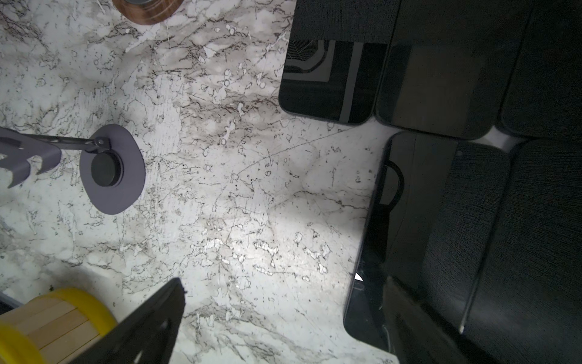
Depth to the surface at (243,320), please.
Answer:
0.181m
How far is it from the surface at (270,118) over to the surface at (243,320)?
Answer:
0.167m
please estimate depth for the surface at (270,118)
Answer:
0.168m
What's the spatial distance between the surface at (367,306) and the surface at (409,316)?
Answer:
0.085m
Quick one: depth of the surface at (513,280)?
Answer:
0.128m
